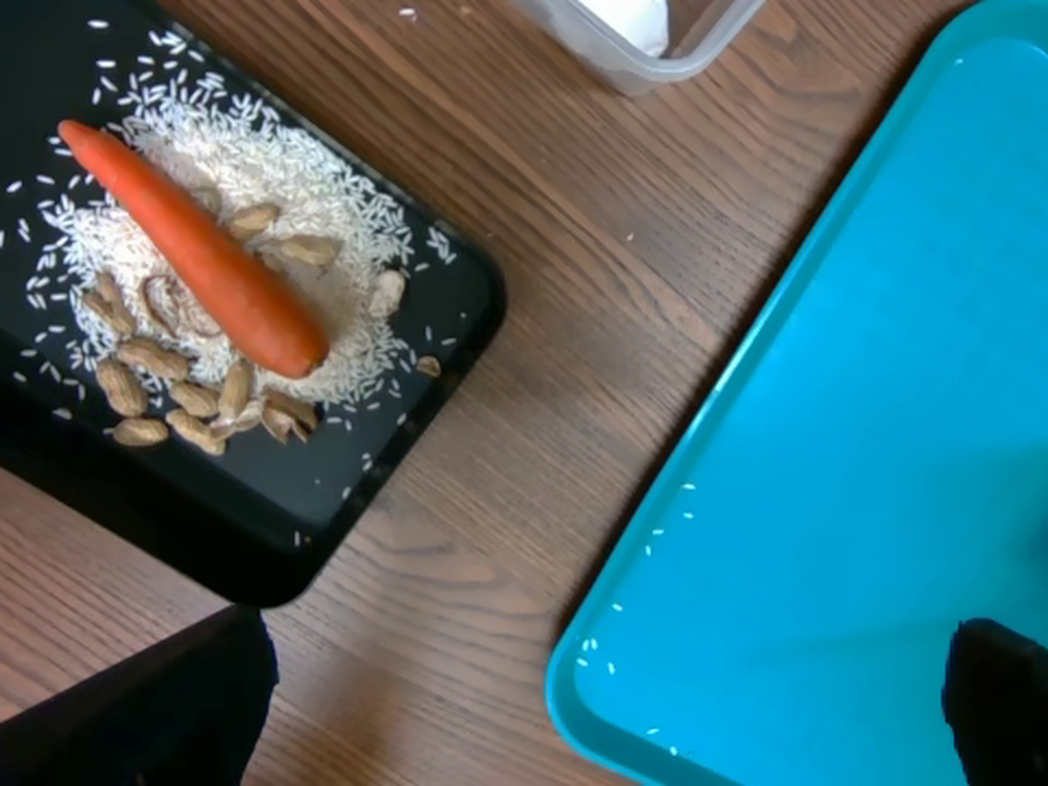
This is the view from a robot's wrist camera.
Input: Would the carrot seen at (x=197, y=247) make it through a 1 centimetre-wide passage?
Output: no
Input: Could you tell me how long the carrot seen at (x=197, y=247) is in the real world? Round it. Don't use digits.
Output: thirteen centimetres
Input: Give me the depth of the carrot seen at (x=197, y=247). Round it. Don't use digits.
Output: twenty-eight centimetres
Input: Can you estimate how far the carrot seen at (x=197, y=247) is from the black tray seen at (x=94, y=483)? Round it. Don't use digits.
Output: twelve centimetres
